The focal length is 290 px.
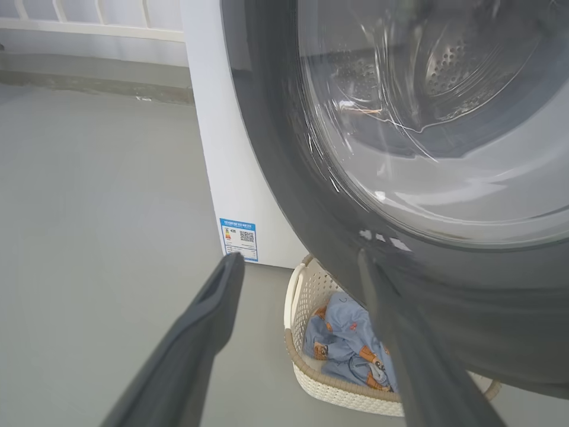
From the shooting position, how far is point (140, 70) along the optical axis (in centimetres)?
118.5

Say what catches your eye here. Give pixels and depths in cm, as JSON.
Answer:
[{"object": "clothes", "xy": [347, 350], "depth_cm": 43.0}]

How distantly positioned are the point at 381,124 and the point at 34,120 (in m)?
1.151

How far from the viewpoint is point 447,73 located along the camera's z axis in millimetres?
345

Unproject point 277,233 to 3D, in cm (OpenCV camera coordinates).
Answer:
(-1.3, 3.6, 51.3)

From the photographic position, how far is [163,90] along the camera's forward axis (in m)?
1.111

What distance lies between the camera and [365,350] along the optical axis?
0.421 meters

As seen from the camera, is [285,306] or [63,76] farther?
[63,76]

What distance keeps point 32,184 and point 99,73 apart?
1.957 ft

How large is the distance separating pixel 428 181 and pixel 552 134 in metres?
0.158

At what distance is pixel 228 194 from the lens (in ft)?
1.540

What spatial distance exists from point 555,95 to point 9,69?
1640mm

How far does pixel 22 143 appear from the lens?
0.895 m

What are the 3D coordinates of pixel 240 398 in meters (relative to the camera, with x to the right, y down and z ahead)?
(-0.062, 0.268, 0.428)

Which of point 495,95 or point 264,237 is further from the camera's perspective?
point 264,237

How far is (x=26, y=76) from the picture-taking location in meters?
1.135

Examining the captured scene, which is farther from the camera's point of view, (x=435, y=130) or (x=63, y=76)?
(x=63, y=76)

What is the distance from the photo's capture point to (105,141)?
3.025 ft
